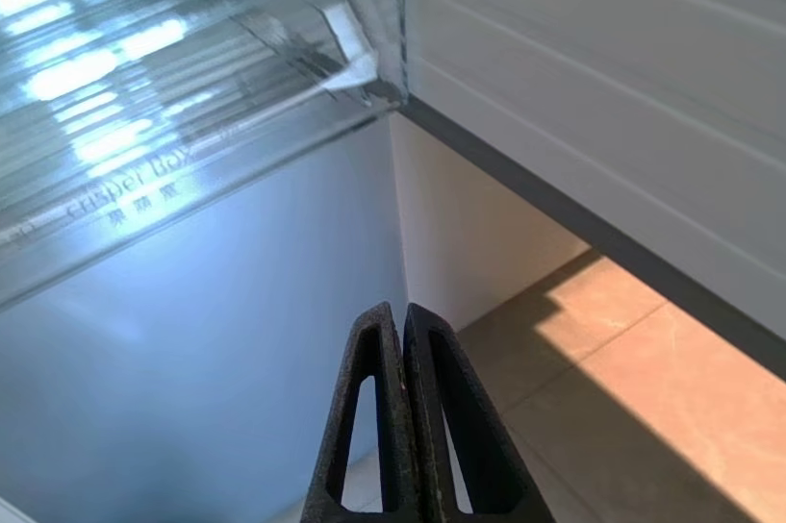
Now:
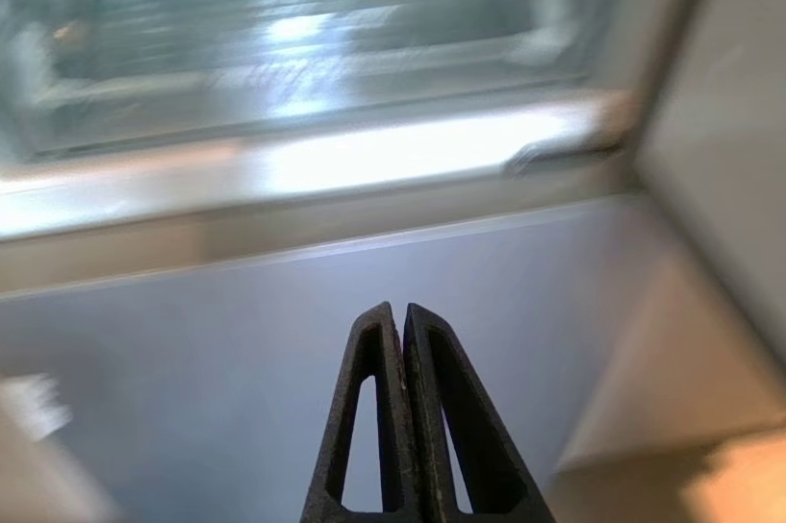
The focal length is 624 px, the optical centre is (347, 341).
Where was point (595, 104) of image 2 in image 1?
[288, 16]
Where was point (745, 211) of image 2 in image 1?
[386, 36]
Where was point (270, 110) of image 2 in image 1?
[36, 94]
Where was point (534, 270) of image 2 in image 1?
[297, 158]
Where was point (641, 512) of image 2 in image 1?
[508, 369]
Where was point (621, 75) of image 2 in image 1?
out of view
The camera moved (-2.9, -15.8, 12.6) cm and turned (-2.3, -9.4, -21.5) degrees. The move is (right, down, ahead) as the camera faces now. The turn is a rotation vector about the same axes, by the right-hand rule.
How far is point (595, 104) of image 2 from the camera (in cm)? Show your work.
Match in image 1: (288, 16)
Lens distortion: small
Corrected for the turn = (288, 16) rotated by (2.3, 9.4, 21.5) degrees = (521, -1)
Parallax in y = -1 - 104 = -105 px
Pixels from centre = -1 - 341 = -342 px
Depth = (focal length × move down - pixels from centre × move ahead) / parallax = (624 × (-15.8) - (-342) × 12.6) / (-105) = (-9859.2 - (-4309.2)) / (-105) = -5550 / (-105) = 52.9 cm
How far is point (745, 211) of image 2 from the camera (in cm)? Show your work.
Match in image 1: (386, 36)
Lens distortion: small
Corrected for the turn = (386, 36) rotated by (2.3, 9.4, 21.5) degrees = (612, 50)
Parallax in y = 50 - 211 = -161 px
Pixels from centre = 50 - 341 = -291 px
Depth = (focal length × move down - pixels from centre × move ahead) / parallax = (624 × (-15.8) - (-291) × 12.6) / (-161) = (-9859.2 - (-3666.6)) / (-161) = -6192.6 / (-161) = 38.5 cm
